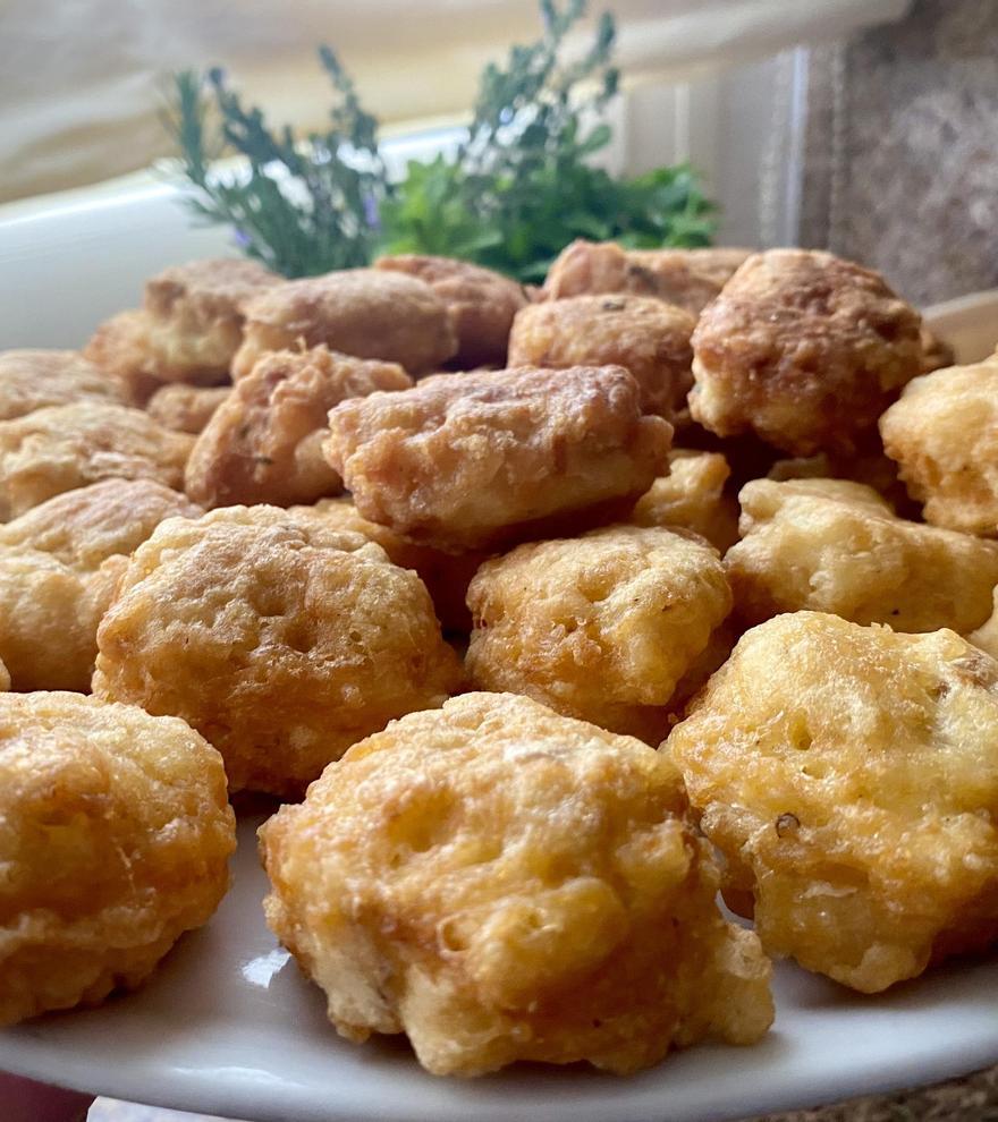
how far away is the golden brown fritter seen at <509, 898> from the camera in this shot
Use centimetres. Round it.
18 centimetres
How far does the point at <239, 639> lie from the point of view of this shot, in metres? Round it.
0.22 metres
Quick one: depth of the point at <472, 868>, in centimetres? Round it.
18 centimetres
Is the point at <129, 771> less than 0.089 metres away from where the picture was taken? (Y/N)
N
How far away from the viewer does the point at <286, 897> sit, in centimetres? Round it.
19 centimetres
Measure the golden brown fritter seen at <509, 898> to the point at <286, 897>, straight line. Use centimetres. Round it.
3 centimetres
